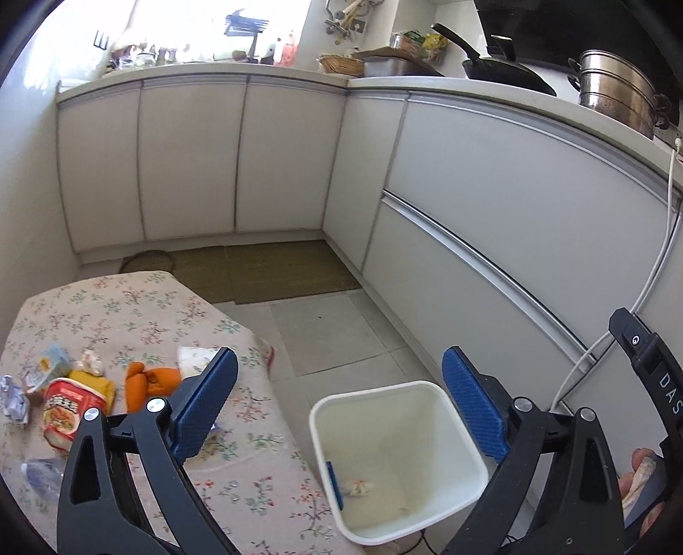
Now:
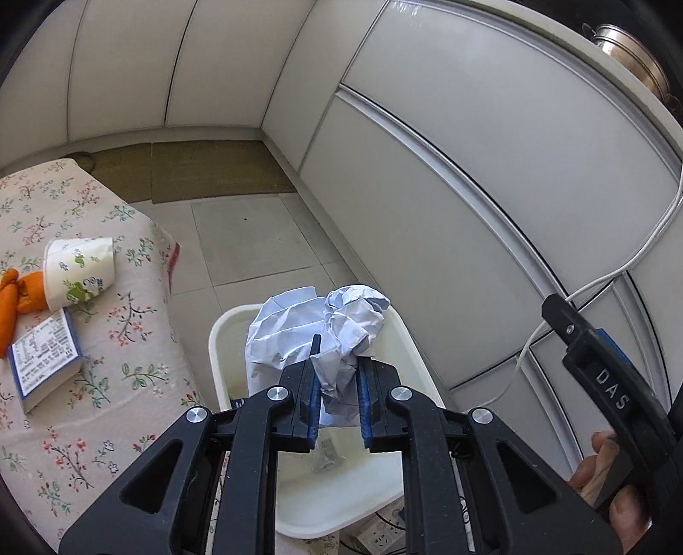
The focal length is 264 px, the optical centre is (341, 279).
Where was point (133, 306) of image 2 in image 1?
[252, 396]
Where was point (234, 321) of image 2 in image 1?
[326, 406]
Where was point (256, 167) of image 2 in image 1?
[323, 267]
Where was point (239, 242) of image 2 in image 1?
[317, 338]
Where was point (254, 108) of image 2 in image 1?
[313, 211]
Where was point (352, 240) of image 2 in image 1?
[412, 329]
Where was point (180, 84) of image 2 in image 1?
[244, 194]
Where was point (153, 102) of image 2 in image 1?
[222, 210]
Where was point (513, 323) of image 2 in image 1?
[546, 382]
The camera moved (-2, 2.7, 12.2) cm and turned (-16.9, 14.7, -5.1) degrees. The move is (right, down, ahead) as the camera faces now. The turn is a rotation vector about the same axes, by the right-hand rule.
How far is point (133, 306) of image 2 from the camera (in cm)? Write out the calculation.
In image 1: (252, 396)
Lens distortion: too large to triangulate
Depth by eye ≈ 18.6 cm
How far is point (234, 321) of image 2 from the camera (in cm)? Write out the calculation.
In image 1: (326, 406)
Lens distortion: too large to triangulate
Depth by eye ≈ 23.3 cm
